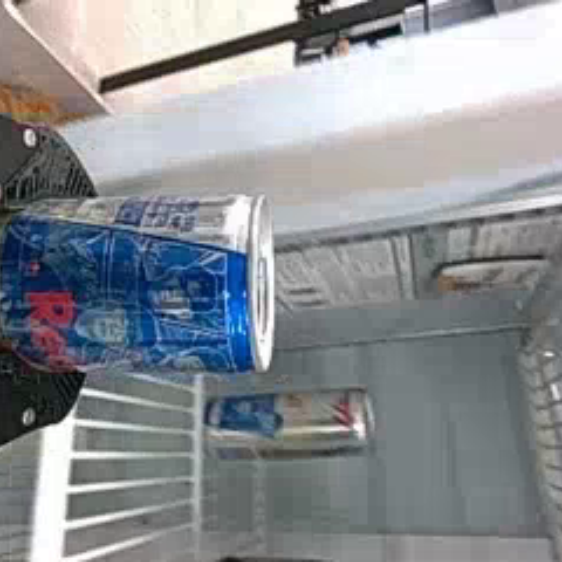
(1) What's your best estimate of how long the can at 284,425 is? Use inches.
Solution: It measures roughly 5.2in.
